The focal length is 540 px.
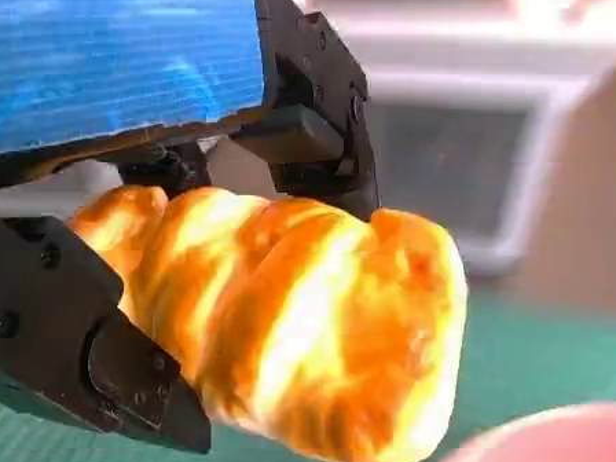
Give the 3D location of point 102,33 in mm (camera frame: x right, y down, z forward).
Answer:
(-25, -24, 62)

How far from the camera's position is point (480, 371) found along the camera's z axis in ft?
1.10

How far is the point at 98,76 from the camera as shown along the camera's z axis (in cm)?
6.2

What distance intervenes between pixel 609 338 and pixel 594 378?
0.04m

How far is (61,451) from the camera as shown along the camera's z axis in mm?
278

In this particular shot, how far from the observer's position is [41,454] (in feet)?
0.91

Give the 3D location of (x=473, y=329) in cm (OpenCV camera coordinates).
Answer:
(10.7, 6.4, 36.4)

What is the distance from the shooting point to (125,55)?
65mm

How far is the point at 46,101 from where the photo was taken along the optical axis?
57mm

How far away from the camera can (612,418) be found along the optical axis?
7.45 inches

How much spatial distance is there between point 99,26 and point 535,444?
185mm

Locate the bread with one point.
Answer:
(289, 319)

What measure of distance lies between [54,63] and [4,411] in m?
0.30

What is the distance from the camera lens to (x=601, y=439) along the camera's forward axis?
7.54 inches
